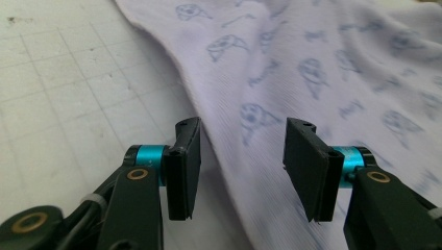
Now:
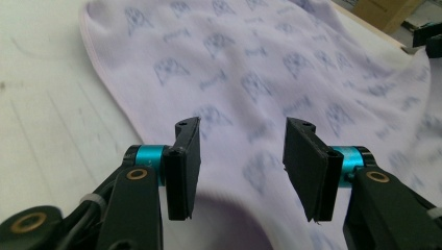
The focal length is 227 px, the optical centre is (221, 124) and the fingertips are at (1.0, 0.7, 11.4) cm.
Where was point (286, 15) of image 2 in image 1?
out of view
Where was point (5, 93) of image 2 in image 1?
[14, 25]
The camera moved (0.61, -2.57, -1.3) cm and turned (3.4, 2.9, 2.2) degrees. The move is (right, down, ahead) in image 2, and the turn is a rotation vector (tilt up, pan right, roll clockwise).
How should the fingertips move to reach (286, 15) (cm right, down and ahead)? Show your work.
Same point in image 1: out of view, so can't triangulate
Depth ≈ 29.7 cm
Right of the camera ≈ 8.6 cm
Down from the camera ≈ -14.5 cm
Offset = (right, down, depth) − fingertips = (8.6, -14.5, 29.7) − (1.0, 0.7, 11.4) = (7.6, -15.2, 18.3) cm
Between the fingers? no
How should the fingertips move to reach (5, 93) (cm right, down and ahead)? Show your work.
Same point in image 1: (14, 25)
Lens distortion: small
Corrected for the turn = (14, 25) rotated by (-3.4, -2.9, -2.2) degrees = (-6, 45)
Shift in y = 45 − 93 = -48 px
Pixels from centre = 45 − 124 = -79 px
Depth = (focal length × move down − pixels from centre × move ahead) / shift = (227 × (-2.57) − (-79) × (-1.3)) / (-48) = (-583.39 − 102.7) / (-48) = -686.09 / (-48) = 14.3 cm
Right of the camera = (x − centre x) × depth / focal length = (5 − 221) × 14.3 / 227 = -13.6 cm
Down from the camera = (y − centre y) × depth / focal length = (93 − 124) × 14.3 / 227 = -2.0 cm
Offset = (right, down, depth) − fingertips = (-13.6, -2.0, 14.3) − (1.0, 0.7, 11.4) = (-14.6, -2.7, 2.9) cm
Between the fingers? no
